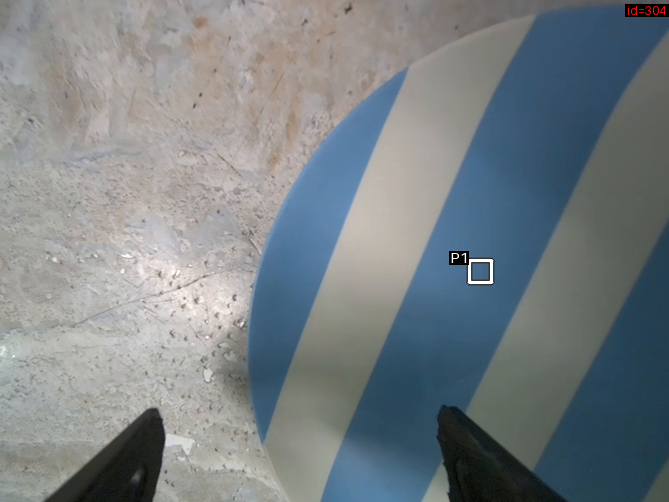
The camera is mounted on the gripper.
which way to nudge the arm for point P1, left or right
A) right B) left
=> A
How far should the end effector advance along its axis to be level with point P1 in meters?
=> 0.028m
